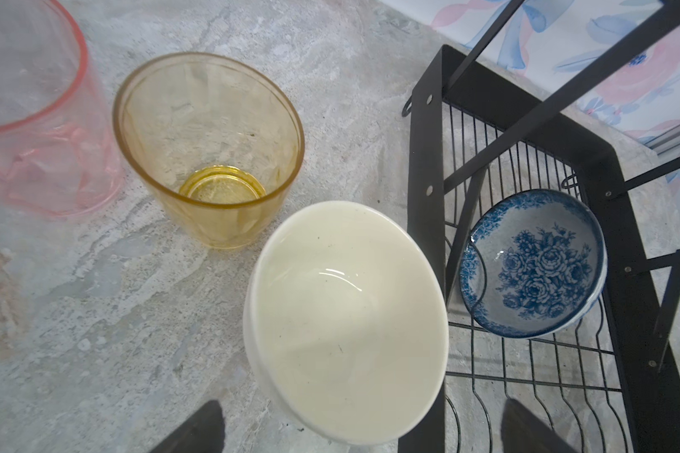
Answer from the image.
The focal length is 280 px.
Work out how the tool tip must move in its own frame to touch the yellow tumbler near (209, 151). Reply in plain English.
Expressed in the hand's own frame, the displacement to the yellow tumbler near (209, 151) is 0.119 m left, 0.055 m up and 0.175 m forward.
What forward advance puts the fingertips level with the blue-and-white bowl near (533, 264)? Reply in plain English.
In the gripper's forward direction, the gap from the tips to the blue-and-white bowl measures 0.169 m.
What left/right and up/down correction puts the pink tumbler near (31, 125) dead ahead of the jaws? Reply in plain English.
The end effector points straight at the pink tumbler near (31, 125) after shifting 0.127 m left and 0.080 m up.
